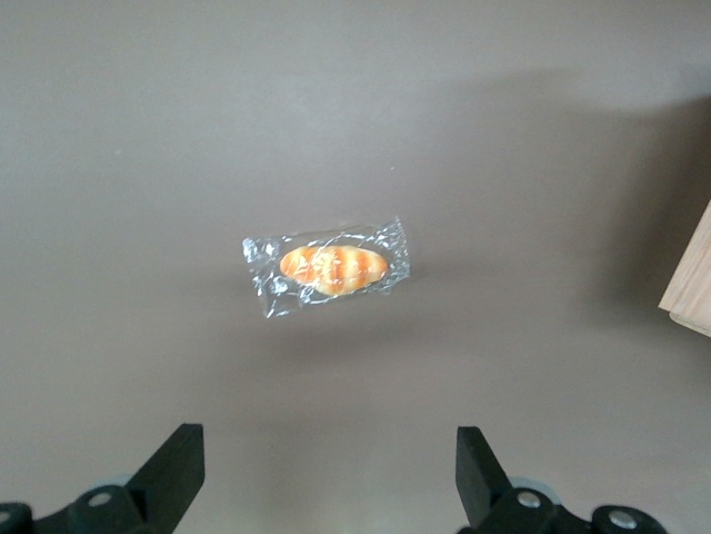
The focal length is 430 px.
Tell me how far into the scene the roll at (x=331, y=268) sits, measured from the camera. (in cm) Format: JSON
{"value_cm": 52.5}
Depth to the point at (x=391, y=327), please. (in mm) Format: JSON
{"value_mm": 572}
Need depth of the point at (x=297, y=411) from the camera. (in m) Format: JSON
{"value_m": 0.584}
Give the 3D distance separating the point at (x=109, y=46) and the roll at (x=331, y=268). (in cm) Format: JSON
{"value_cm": 35.5}
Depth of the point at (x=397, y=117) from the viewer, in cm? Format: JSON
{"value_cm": 52.3}
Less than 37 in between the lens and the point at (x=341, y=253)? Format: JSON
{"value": true}
